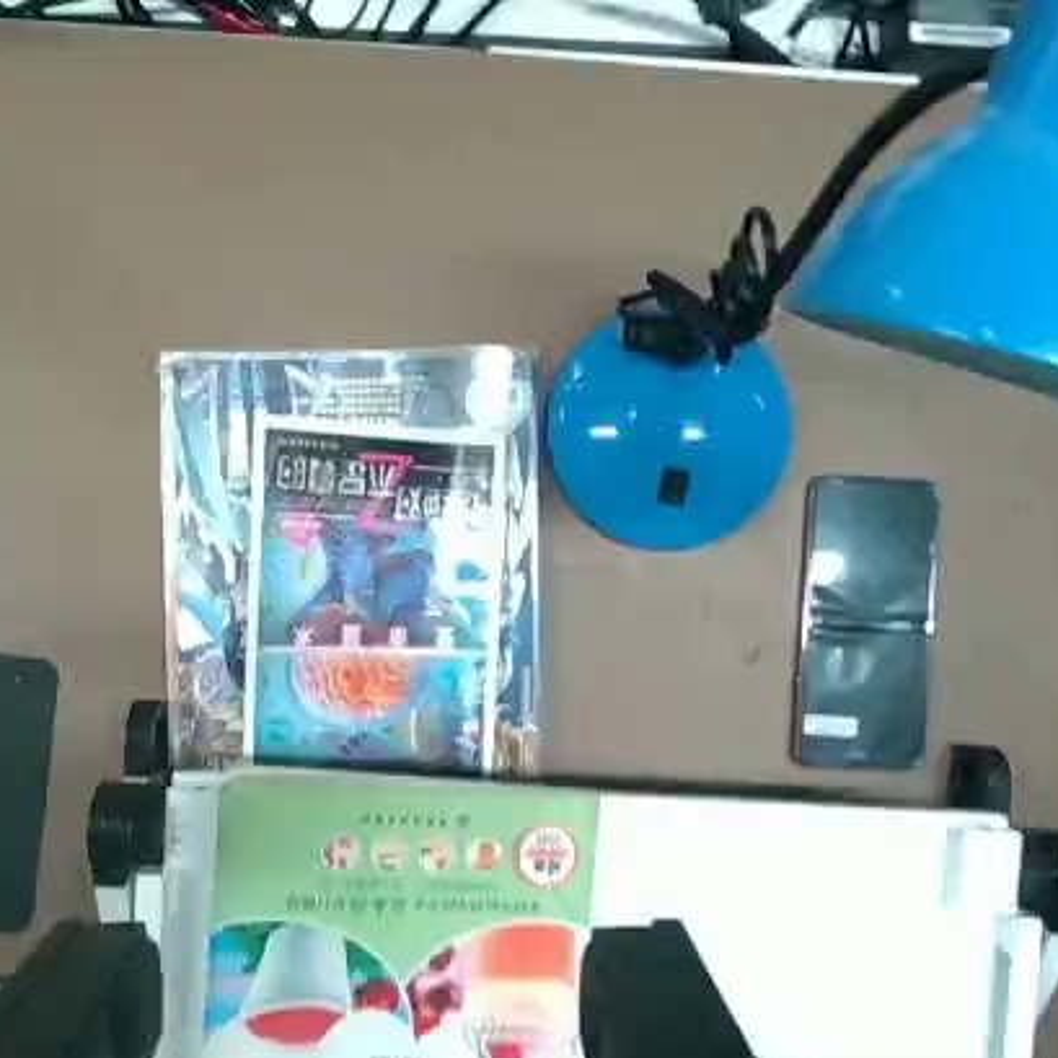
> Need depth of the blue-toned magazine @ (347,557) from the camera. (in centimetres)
54.9
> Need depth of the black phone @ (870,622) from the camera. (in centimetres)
57.4
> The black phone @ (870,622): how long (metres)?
0.170
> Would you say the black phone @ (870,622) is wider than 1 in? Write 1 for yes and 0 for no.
1
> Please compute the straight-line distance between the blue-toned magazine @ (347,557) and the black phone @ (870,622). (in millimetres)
301
